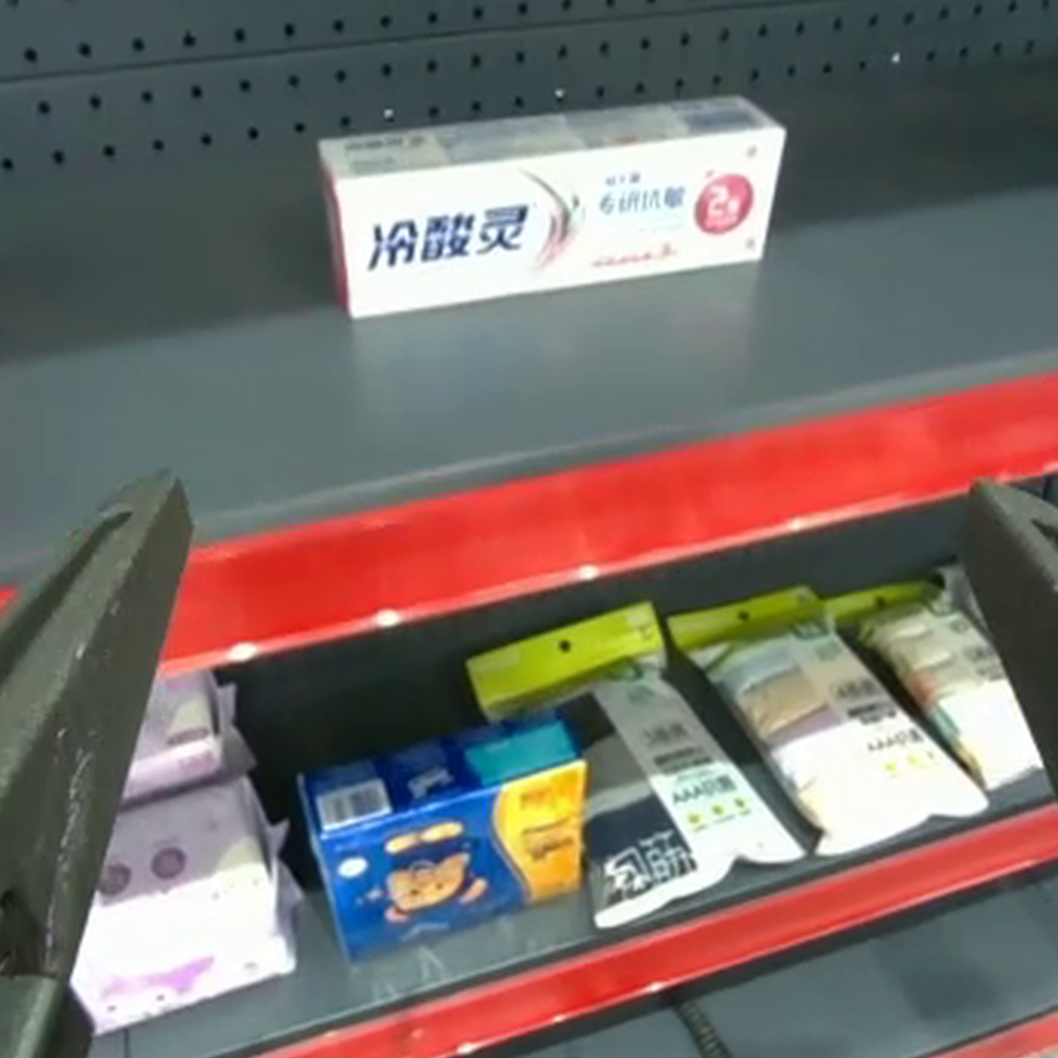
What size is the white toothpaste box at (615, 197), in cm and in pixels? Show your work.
True span ≈ 19.1 cm
Edge pixels: (332, 229), (774, 180)
Span in the image = √((774 − 332)² + (229 − 180)²) = 445 px
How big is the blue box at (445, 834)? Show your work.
True span ≈ 15.6 cm
Edge pixels: (325, 868), (584, 795)
Span in the image = √((584 − 325)² + (868 − 795)²) = 269 px
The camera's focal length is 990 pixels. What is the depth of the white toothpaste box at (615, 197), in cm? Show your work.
Depth = focal length × true span ÷ span in the image = 990 × 19.1 ÷ 445 = 42.5 cm
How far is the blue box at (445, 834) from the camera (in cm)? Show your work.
Depth = focal length × true span ÷ span in the image = 990 × 15.6 ÷ 269 = 57.4 cm
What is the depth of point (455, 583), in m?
0.35
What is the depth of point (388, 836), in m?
0.56
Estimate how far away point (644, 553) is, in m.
0.36
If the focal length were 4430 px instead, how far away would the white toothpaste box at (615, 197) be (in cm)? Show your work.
Depth = focal length × true span ÷ span in the image = 4430 × 19.1 ÷ 445 = 190.1 cm
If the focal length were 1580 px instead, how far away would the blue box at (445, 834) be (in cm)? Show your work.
Depth = focal length × true span ÷ span in the image = 1580 × 15.6 ÷ 269 = 91.6 cm
